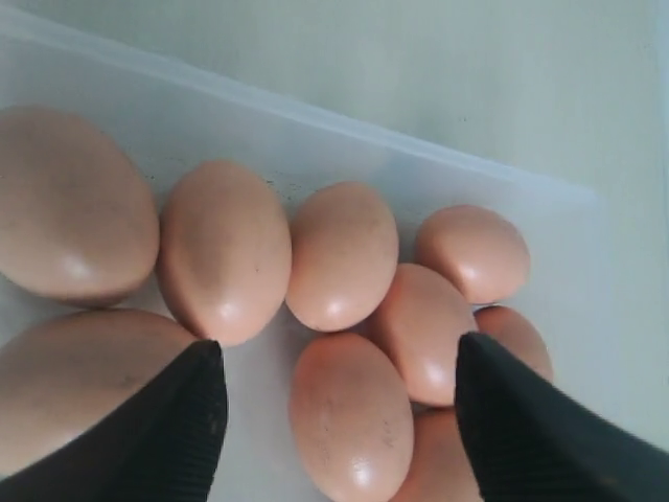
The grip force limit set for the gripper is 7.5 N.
Compute the depth of the spot at x=249, y=213 in camera coordinates.
Answer:
Maybe 152 mm.
I'd like the distance from the camera to the spot at x=486, y=200.
Answer:
The camera is 282 mm from the spot at x=486, y=200.
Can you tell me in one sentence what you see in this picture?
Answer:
I see a group of brown eggs lying in a pale, straight-sided container.
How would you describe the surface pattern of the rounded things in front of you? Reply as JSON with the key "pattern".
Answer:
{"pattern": "mostly plain with a few small dark specks"}
How far does the camera sit from the spot at x=397, y=110?
Answer:
Around 253 mm.
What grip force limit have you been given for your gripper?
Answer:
7.5 N
Is the brown eggs near x=224, y=252 or is the spot at x=521, y=39 the farther one from the camera?
Answer:
I'd go with the spot at x=521, y=39.
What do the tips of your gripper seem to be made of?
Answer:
They look like they are made of matte black rubber or plastic.
